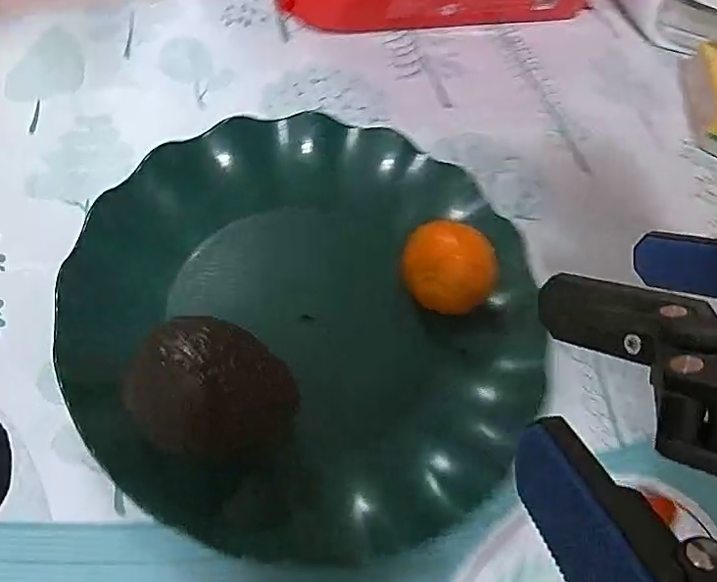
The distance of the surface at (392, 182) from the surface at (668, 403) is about 25.2 centimeters.
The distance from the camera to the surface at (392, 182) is 33.6 centimeters.
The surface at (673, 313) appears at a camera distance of 12.2 centimeters.
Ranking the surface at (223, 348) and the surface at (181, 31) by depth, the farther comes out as the surface at (181, 31).
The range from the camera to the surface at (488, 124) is 39.5 centimeters.
